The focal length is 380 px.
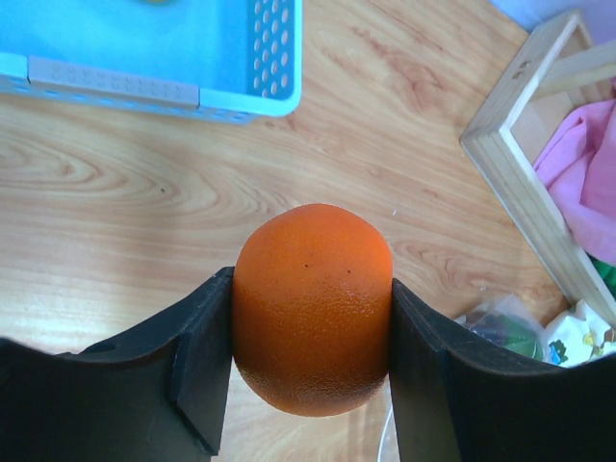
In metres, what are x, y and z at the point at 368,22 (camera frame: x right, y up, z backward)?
(0.055, 0.213, -0.376)

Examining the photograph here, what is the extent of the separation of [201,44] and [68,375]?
0.303 m

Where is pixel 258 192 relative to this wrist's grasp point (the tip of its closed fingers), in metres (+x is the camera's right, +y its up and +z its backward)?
(-0.046, 0.054, -0.169)

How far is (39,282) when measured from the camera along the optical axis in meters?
0.244

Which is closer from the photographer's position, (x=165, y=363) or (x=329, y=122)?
(x=165, y=363)

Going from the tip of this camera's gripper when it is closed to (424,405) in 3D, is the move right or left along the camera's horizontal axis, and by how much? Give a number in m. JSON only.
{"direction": "right", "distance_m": 0.027}

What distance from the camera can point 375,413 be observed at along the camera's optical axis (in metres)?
0.377

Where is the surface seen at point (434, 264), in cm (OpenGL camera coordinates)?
(13.4, -3.3, -41.8)

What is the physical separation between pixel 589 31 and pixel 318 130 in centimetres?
45.1

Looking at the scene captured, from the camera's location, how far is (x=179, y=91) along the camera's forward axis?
20.7 centimetres

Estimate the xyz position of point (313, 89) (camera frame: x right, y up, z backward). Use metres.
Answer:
(-0.001, 0.134, -0.345)

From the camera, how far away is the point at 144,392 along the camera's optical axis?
62mm

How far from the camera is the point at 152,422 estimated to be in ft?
0.219

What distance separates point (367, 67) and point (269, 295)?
1.074 feet

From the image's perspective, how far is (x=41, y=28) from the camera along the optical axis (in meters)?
0.243

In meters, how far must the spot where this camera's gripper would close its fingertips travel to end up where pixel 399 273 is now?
0.262

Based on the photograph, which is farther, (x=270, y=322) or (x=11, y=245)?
(x=11, y=245)

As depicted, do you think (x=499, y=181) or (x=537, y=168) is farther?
(x=537, y=168)

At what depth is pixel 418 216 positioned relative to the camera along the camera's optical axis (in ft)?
1.333

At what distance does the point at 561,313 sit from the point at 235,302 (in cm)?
56.5

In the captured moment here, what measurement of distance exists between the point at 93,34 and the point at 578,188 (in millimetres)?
587

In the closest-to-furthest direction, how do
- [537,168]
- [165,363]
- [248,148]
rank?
[165,363], [248,148], [537,168]

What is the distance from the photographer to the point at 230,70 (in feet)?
0.994

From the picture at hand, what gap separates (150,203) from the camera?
277 millimetres

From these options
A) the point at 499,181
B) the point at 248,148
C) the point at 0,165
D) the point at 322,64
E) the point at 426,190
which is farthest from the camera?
the point at 499,181

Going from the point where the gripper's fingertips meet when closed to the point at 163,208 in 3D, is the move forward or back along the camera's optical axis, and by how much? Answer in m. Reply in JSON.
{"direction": "forward", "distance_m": 0.132}

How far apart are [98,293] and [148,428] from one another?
0.751 feet
